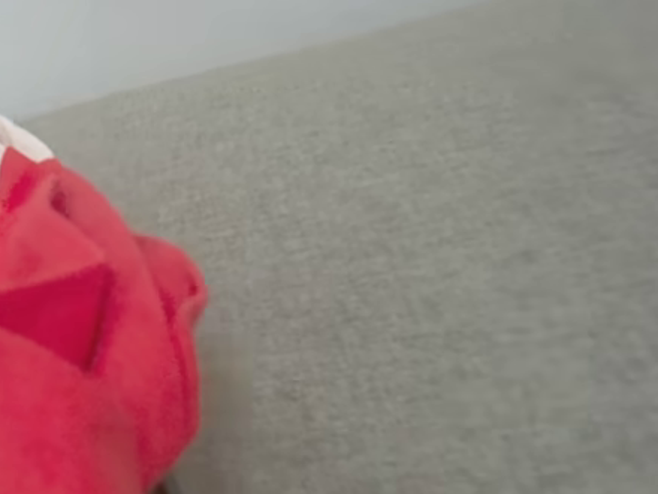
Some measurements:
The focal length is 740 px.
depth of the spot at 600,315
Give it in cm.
That's 14.6cm.
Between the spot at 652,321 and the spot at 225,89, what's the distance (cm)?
That's roughly 13.9cm.
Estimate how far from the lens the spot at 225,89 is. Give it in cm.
23.6cm.
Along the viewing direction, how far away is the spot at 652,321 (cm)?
Somewhere near 14.5cm.
